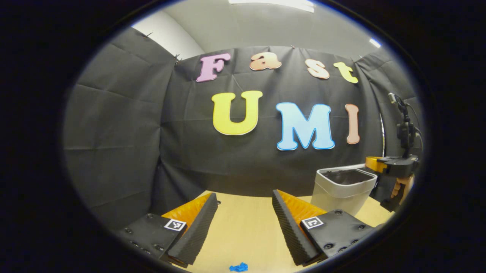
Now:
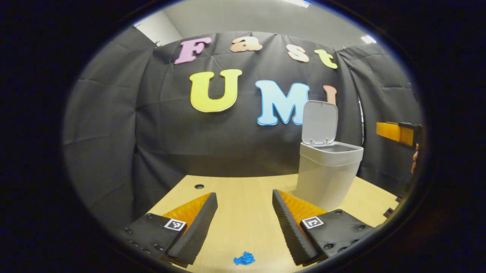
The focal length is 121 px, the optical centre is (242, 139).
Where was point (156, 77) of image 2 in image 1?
[179, 95]
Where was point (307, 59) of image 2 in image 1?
[327, 75]
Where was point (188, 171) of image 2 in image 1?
[208, 187]
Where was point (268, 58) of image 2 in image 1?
[288, 77]
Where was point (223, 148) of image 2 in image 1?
[242, 169]
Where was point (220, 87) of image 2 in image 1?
[241, 110]
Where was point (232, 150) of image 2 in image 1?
[252, 172]
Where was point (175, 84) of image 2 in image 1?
[198, 104]
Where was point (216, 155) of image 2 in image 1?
[236, 176]
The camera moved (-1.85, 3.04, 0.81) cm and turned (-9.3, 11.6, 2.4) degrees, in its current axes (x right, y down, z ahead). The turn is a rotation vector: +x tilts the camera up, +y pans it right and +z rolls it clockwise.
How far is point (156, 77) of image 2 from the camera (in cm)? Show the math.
Match in image 1: (179, 95)
Lens distortion: too large to triangulate
Depth by eye ~ 55.0 cm
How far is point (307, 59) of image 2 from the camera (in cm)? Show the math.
Match in image 1: (327, 75)
Lens distortion: too large to triangulate
Depth by eye ~ 55.5 cm
